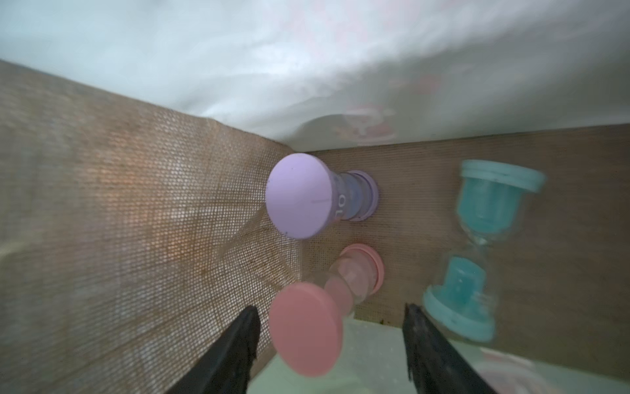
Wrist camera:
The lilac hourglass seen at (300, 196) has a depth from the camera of 4 inches.
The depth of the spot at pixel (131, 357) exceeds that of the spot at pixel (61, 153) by 1 inch.
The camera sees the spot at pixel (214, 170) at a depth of 5 inches.
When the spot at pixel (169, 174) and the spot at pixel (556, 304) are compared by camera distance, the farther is the spot at pixel (556, 304).
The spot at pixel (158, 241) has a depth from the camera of 4 inches.
